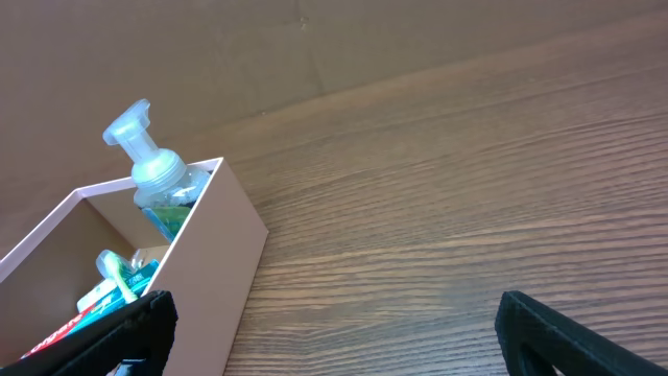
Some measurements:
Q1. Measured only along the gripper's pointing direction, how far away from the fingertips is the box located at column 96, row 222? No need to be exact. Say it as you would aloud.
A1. Ten inches.

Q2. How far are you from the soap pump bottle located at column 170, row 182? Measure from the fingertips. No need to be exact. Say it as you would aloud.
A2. Nine inches.

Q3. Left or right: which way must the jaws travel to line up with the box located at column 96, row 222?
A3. Left.

